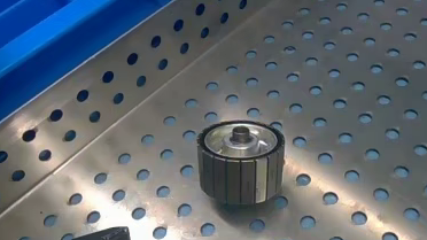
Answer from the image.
Measured across, the small shiny silver metal rollers located at (238, 158) comes to 4 centimetres.
The range from the camera to the small shiny silver metal rollers located at (238, 158) is 19 centimetres.
